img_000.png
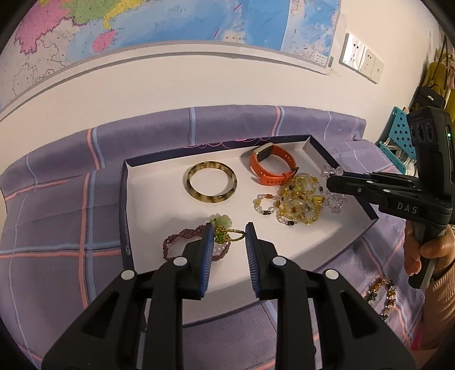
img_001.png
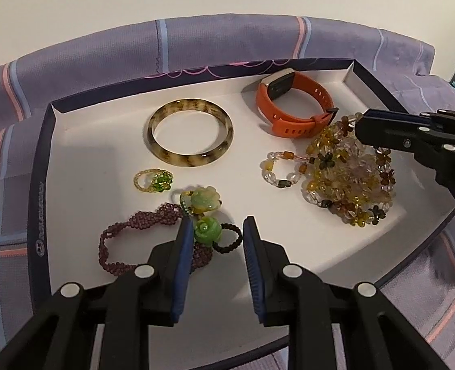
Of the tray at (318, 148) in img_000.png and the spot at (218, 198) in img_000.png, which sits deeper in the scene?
The tray at (318, 148) in img_000.png

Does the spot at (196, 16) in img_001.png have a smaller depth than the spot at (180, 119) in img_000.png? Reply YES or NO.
YES

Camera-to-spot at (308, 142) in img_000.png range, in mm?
286 mm

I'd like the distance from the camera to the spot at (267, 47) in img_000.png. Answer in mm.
218 mm

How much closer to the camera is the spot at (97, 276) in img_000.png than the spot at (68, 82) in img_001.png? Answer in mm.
77 mm

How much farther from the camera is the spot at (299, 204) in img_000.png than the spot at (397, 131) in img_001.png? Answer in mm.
84 mm

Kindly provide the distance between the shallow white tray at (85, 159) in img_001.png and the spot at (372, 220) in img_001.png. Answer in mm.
201 mm

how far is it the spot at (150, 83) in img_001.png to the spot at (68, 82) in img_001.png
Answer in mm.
105 mm

